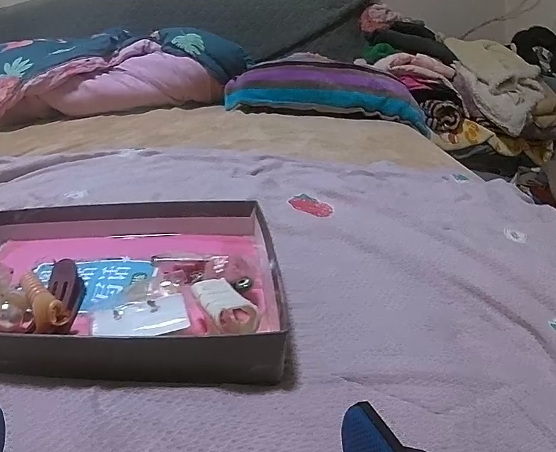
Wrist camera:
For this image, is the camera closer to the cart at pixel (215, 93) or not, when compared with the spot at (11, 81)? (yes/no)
not visible
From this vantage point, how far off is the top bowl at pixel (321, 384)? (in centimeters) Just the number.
top bowl not found
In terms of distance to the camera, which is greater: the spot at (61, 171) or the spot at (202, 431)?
spot at (61, 171)
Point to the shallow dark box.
(95, 364)
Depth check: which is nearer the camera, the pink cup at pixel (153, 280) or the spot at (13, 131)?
no pink cup in view
